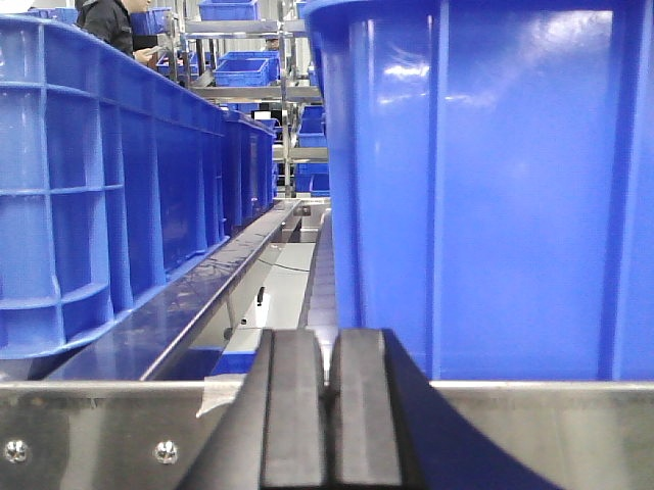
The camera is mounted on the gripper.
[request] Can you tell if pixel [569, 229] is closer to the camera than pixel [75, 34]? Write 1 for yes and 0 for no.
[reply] 1
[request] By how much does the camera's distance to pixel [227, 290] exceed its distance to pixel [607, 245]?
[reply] approx. 0.187 metres
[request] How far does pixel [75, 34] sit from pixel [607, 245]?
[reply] approx. 0.263 metres
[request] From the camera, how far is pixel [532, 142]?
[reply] approx. 0.193 metres
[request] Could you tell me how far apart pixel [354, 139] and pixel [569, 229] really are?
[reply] approx. 0.093 metres
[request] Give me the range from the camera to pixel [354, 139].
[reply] approx. 0.210 metres
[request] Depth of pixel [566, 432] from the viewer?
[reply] approx. 0.195 metres
